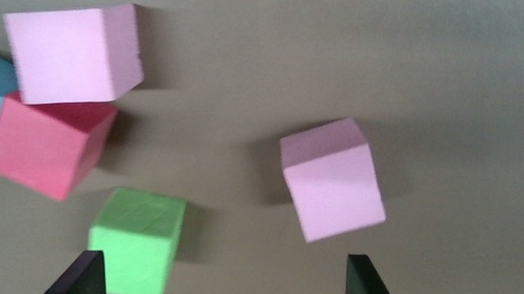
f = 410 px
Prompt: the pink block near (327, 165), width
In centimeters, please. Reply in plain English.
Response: I'd say 5.8 cm.

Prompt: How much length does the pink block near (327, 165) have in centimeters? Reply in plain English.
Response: It measures roughly 8.1 cm.

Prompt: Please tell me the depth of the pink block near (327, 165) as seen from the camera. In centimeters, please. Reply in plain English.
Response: Somewhere near 27.7 cm.

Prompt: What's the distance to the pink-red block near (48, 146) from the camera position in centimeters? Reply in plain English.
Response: Maybe 28.4 cm.

